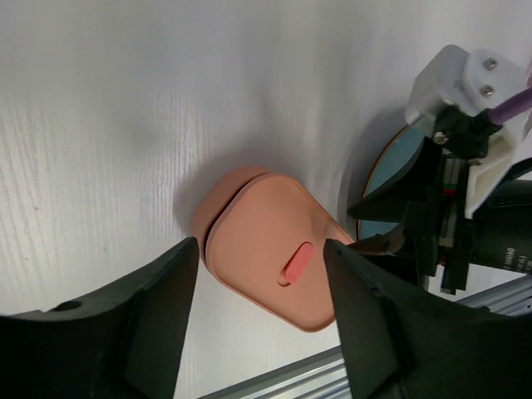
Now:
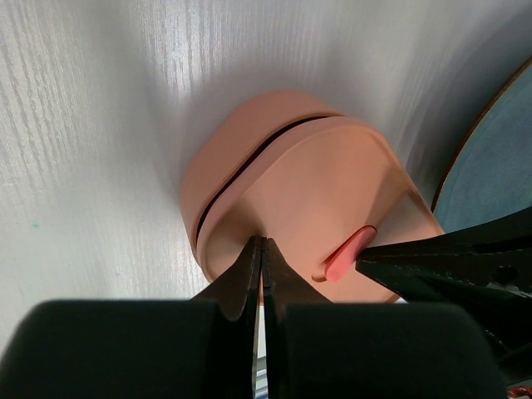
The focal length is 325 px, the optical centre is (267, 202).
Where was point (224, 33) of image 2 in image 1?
[212, 137]
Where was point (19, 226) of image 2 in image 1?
[94, 252]
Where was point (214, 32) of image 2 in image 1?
[207, 137]
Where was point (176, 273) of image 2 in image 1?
hidden
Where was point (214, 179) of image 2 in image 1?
[211, 212]
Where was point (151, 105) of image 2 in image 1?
[174, 176]
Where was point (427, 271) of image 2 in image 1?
moved
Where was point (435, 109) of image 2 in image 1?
[346, 169]
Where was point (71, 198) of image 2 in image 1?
[126, 233]
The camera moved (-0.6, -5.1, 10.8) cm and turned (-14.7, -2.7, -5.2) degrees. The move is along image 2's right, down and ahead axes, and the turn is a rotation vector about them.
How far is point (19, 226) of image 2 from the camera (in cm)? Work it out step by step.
Match in image 1: (94, 252)
Lens distortion: small
Without the rotation = (94, 252) rotated by (14.7, 2.7, 5.2) degrees = (113, 153)
Disparity in x = 113 - 19 = 94 px
Pixels from centre = 113 - 267 = -154 px
Depth = (focal length * move right - pixels from centre * move ahead) / disparity = (325 * (-0.6) - (-154) * 10.8) / 94 = (-195 - (-1663.2)) / 94 = 1468.2 / 94 = 15.6 cm
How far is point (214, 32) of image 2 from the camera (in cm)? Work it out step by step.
Match in image 1: (207, 137)
Lens distortion: small
Without the rotation = (207, 137) rotated by (14.7, 2.7, 5.2) degrees = (229, 39)
Disparity in x = 229 - 214 = 15 px
Pixels from centre = 229 - 267 = -38 px
Depth = (focal length * move right - pixels from centre * move ahead) / disparity = (325 * (-0.6) - (-38) * 10.8) / 15 = (-195 - (-410.4)) / 15 = 215.4 / 15 = 14.4 cm
